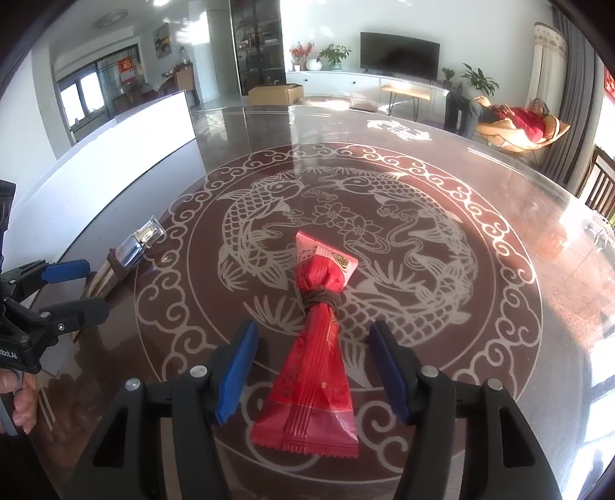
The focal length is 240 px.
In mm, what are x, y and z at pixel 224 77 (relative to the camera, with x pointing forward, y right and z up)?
(3063, -1564, 3354)

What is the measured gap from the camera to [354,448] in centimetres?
6.3

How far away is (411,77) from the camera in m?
1.812

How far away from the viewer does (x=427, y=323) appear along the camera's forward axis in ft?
0.414

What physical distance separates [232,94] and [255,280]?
14.649 feet

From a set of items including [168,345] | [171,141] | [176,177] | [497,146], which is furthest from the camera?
[497,146]

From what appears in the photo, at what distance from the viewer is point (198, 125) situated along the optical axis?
1.396 feet

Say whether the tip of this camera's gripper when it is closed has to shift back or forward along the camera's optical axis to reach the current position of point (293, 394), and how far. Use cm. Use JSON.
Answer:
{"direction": "back", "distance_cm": 5.1}

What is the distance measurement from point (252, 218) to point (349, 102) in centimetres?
270.6

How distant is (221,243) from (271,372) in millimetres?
107

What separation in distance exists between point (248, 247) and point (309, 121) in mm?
302

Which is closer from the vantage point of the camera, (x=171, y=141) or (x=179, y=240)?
(x=179, y=240)

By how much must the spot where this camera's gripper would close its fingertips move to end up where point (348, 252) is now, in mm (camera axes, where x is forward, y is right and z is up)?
(34, 25, 44)

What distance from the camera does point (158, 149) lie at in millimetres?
288

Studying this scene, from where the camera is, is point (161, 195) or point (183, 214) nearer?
point (183, 214)

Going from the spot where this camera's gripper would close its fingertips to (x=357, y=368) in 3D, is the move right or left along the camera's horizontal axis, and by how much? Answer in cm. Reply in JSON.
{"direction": "right", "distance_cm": 2.3}

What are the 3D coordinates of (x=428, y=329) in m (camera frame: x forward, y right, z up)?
(0.124, 0.069, -0.038)

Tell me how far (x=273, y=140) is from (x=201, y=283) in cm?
24.6

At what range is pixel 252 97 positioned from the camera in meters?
2.331

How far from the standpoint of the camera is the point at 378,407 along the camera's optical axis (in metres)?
0.099

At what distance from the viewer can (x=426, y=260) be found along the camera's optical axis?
15.6 centimetres

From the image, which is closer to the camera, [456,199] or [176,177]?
[456,199]

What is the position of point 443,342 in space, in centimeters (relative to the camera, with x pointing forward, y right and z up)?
(11.8, 7.7, -4.5)

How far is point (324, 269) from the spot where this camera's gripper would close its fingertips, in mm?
35

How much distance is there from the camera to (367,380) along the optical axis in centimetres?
10.9

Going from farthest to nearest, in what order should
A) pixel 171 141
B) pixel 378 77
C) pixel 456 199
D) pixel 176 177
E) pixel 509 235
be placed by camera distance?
1. pixel 378 77
2. pixel 171 141
3. pixel 176 177
4. pixel 456 199
5. pixel 509 235

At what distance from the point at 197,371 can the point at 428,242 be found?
0.172 meters
